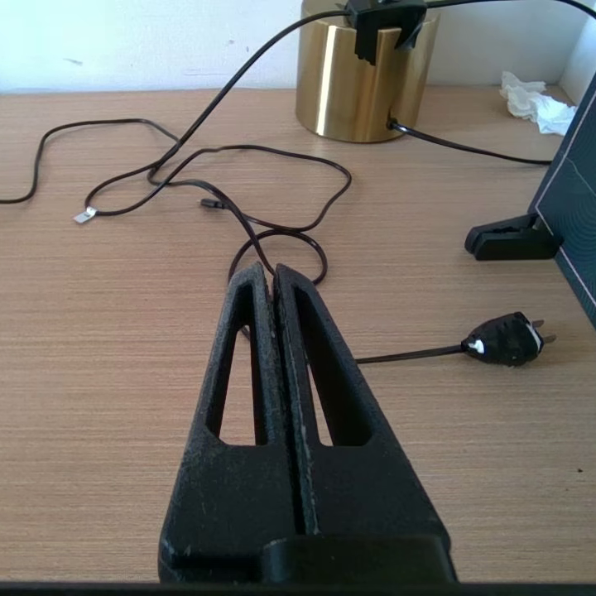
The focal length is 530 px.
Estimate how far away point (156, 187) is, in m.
0.424
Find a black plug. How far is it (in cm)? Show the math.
Pixel: (504, 342)
Opposite edges: (501, 317), (517, 366)
Span in the image = √((517 - 501)² + (366 - 317)²) = 52 px
Physical span ≈ 3.1 cm
Distance from the camera = focal length · physical span / span in the image = 530 · 3.1 / 52 = 31.6 cm
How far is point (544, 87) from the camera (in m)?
0.519
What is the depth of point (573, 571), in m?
0.248
